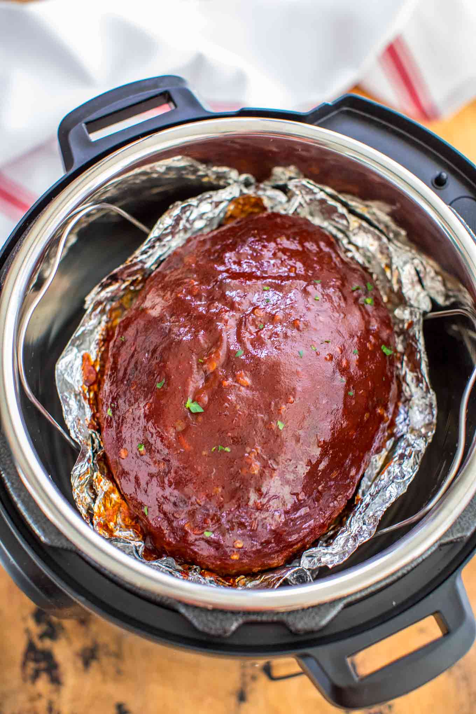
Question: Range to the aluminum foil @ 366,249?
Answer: ~0.455 m

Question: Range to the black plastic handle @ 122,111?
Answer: ~0.405 m

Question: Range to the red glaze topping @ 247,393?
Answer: ~0.401 m

